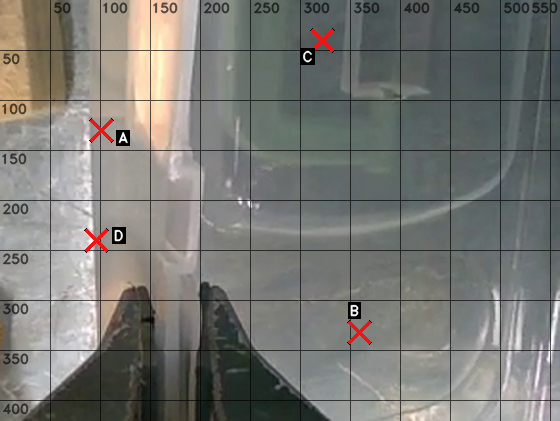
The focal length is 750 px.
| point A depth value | 30.2 centimeters. |
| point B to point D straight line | 12.0 centimeters. |
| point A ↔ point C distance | 9.6 centimeters. |
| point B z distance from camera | 33.0 centimeters. |
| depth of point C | 29.9 centimeters. |
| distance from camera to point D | 31.4 centimeters. |
